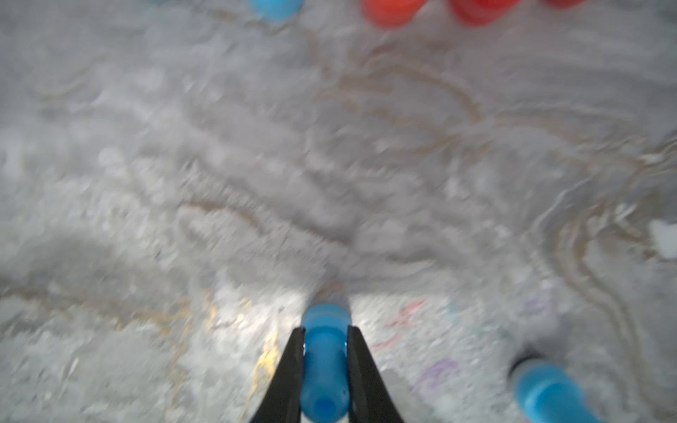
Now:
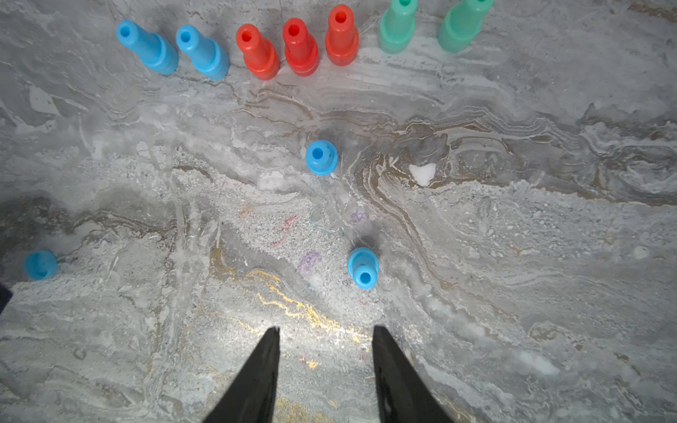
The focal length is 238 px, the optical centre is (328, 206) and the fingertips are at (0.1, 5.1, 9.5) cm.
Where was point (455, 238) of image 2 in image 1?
out of view
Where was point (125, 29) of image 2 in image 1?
out of view
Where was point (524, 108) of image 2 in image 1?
out of view
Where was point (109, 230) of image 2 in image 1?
[56, 313]
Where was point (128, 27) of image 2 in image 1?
out of view
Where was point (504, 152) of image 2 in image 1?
out of view
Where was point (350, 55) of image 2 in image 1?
out of view
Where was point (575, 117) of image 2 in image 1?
out of view
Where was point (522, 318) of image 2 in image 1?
out of view
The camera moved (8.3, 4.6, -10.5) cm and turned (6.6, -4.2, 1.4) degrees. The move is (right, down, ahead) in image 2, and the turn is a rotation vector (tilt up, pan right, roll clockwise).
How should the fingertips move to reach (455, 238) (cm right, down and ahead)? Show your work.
In image 1: out of view, so can't triangulate
Estimated depth ≈ 19.9 cm
Right of the camera ≈ 10.6 cm
Down from the camera ≈ 2.5 cm
From the fingertips = (right, down, depth) − fingertips = (10.6, 2.5, 19.9) − (0.1, 5.1, 9.5) = (10.5, -2.6, 10.4) cm
Between the fingers? no
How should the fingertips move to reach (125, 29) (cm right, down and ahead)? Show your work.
In image 1: out of view, so can't triangulate
Estimated depth ≈ 17.4 cm
Right of the camera ≈ -14.9 cm
Down from the camera ≈ -12.1 cm
From the fingertips = (right, down, depth) − fingertips = (-14.9, -12.1, 17.4) − (0.1, 5.1, 9.5) = (-15.0, -17.2, 7.9) cm
Between the fingers? no
